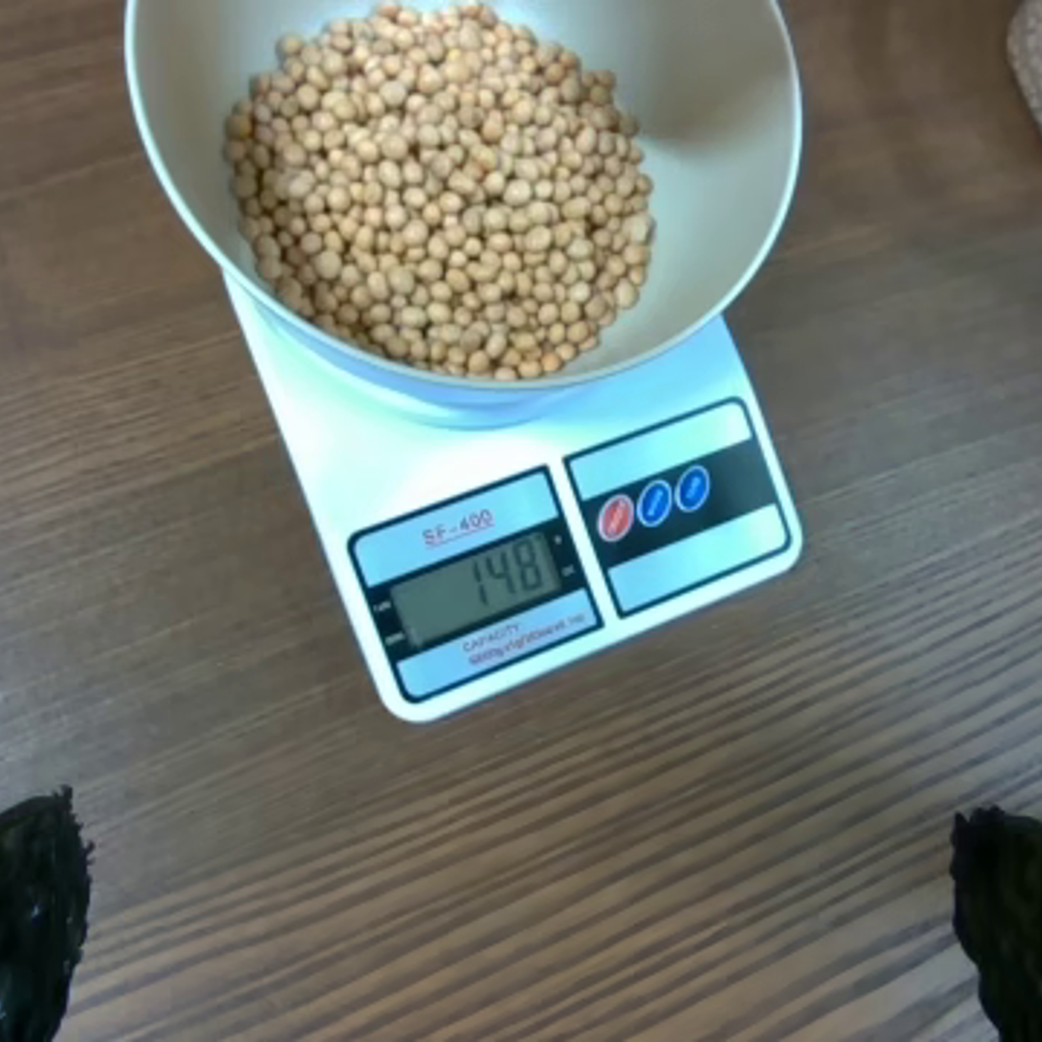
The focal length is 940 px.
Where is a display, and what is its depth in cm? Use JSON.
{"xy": [499, 580], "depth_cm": 29.9}
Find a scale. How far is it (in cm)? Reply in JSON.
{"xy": [531, 534], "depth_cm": 30.0}
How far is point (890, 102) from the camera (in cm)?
38.1
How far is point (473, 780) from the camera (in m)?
0.302
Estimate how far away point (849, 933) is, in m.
0.319
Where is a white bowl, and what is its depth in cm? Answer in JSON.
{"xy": [699, 53], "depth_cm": 27.6}
